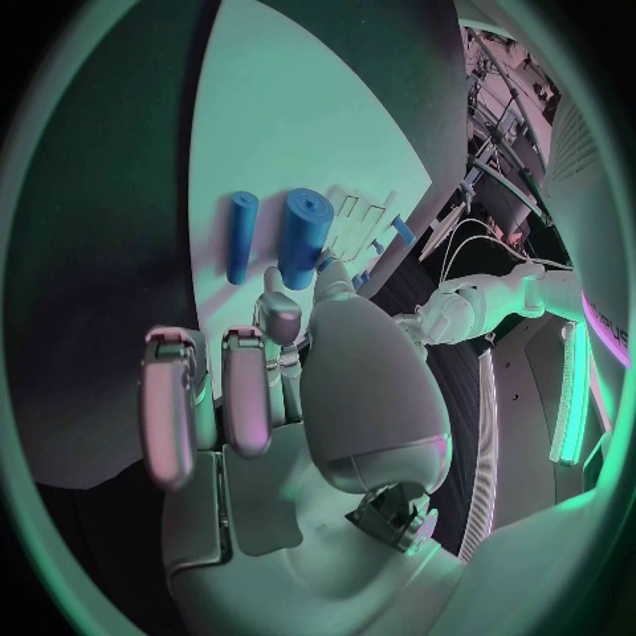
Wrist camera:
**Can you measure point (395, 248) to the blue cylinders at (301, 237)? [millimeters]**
about 436 mm

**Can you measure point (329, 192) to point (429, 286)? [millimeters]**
about 2482 mm

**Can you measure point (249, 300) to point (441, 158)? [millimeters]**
about 378 mm

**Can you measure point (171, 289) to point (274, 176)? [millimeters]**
about 91 mm

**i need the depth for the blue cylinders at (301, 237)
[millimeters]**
about 110 mm

